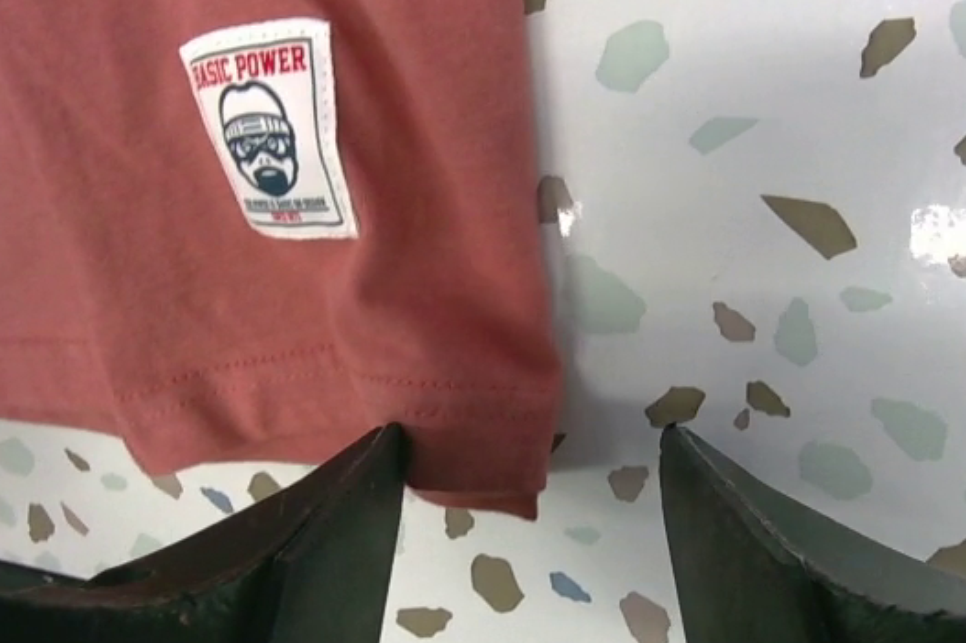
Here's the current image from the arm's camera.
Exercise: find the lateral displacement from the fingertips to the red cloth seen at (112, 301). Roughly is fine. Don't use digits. left: ten centimetres
